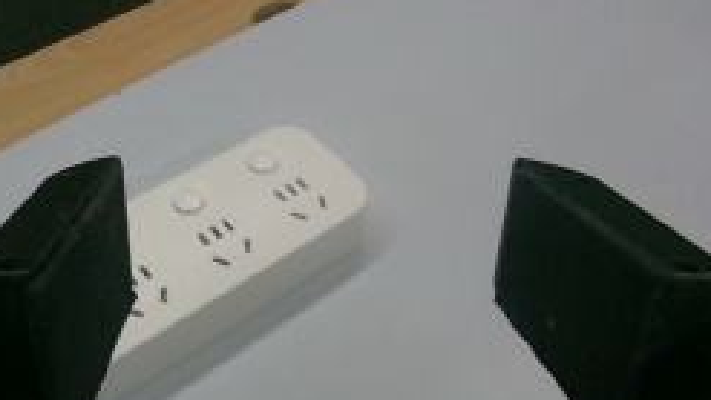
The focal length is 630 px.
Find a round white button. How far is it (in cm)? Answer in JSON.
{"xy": [188, 200], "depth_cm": 28.8}
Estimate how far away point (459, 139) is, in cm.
36.0
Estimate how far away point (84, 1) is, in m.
1.622
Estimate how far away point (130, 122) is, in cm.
36.8
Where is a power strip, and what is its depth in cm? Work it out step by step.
Position in the image: (251, 223)
Edge pixels: (158, 184), (243, 317)
Size in pixels = √((243 − 158)² + (317 − 184)²) = 158 px
Actual size ≈ 7.4 cm
Distance = focal length × actual size / size in pixels = 630 × 7.4 / 158 = 29.5 cm
